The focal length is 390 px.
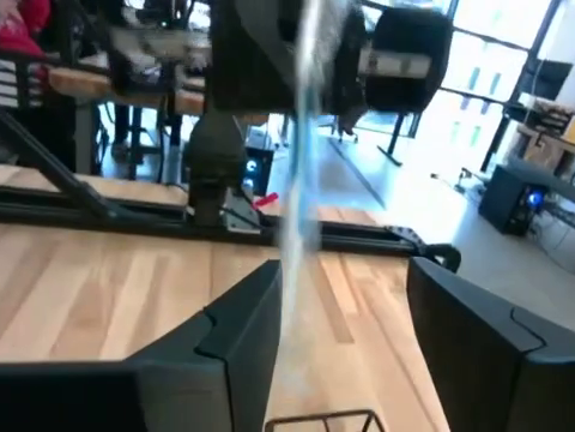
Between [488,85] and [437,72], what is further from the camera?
[488,85]

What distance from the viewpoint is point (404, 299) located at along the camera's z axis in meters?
0.546

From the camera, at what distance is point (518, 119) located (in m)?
3.537

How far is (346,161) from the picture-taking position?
3.807m

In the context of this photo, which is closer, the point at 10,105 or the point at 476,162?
the point at 10,105

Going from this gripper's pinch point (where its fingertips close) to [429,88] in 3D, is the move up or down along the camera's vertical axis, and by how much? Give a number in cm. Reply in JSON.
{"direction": "up", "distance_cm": 8.7}

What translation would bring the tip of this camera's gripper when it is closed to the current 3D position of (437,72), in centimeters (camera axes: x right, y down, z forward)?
(6.3, -9.5, 9.6)

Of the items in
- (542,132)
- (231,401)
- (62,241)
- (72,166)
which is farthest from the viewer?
(542,132)

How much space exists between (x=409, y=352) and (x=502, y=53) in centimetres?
498.5

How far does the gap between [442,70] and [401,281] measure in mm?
432

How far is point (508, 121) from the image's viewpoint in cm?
376.0

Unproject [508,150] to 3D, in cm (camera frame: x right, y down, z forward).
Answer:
(209.1, -61.8, 353.3)

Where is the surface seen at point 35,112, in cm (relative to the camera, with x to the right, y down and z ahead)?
(-94.2, -38.9, 151.8)

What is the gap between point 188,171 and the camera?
22.10 inches

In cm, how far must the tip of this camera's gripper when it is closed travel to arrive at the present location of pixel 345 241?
52.8

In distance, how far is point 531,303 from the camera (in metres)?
2.175

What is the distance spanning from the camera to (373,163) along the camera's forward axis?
3912mm

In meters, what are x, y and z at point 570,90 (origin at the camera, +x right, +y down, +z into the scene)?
(2.818, -1.245, 3.646)

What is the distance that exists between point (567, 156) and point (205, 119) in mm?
3715

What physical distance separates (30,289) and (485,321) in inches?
18.94

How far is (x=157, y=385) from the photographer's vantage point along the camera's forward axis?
3.7cm

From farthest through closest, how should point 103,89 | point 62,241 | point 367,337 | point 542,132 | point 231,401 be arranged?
point 542,132, point 103,89, point 62,241, point 367,337, point 231,401

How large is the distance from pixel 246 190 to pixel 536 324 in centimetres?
57.7

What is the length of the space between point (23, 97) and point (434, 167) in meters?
3.753

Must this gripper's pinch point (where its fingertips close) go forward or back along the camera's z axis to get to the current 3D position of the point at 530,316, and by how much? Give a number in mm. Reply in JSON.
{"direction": "back", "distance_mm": 39}

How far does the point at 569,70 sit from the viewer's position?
10.671ft

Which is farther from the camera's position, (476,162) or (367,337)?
(476,162)
